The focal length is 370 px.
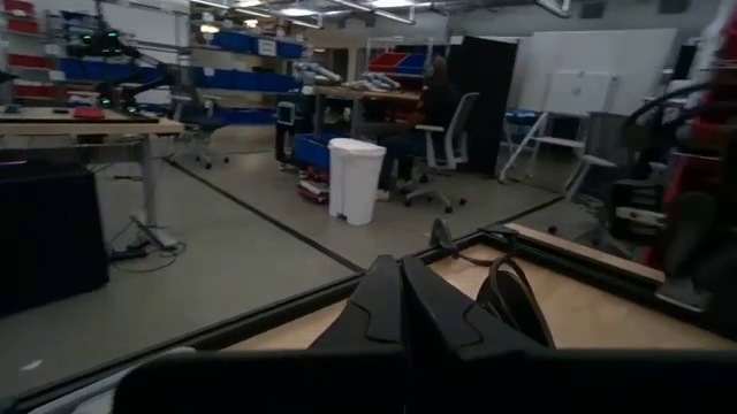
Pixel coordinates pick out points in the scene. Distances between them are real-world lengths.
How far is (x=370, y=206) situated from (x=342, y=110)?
133.8 cm

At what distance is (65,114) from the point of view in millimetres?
1951

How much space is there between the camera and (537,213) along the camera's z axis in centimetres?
362.2

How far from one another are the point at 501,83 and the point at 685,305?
447.4cm

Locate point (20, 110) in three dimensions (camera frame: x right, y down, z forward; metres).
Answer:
(-1.806, -0.511, 1.902)

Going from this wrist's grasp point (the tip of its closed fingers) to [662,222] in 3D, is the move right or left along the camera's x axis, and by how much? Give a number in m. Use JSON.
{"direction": "right", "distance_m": 0.226}

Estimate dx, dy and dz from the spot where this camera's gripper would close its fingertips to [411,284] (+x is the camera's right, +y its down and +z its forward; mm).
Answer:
(0, -1, -21)

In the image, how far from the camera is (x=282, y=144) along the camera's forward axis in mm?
4280

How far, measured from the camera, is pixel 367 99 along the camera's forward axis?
145.29 inches

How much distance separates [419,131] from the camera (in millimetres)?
3408

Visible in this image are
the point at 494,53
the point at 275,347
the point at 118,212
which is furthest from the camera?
the point at 494,53

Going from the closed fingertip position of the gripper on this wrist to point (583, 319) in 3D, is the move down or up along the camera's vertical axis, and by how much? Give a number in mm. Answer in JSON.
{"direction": "down", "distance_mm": 127}

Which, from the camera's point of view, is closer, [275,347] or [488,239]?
[275,347]

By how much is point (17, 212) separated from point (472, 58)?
4312mm

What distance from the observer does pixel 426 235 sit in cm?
295.5

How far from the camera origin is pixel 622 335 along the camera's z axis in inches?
18.43

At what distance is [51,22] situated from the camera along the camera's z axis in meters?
3.994

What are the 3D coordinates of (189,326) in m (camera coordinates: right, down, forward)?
(-0.790, 0.506, 1.613)

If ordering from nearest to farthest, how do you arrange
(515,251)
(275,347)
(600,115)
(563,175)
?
(275,347), (515,251), (600,115), (563,175)

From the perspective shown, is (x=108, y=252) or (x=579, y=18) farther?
(x=579, y=18)

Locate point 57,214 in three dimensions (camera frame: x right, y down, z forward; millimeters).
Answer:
(-1342, 19, 1576)

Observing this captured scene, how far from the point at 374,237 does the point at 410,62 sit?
2.979 m

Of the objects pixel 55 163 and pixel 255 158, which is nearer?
pixel 55 163

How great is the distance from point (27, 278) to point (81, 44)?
6.231 feet

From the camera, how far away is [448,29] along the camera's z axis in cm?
560.6

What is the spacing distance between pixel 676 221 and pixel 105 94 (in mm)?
3162

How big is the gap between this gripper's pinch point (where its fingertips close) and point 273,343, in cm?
32.5
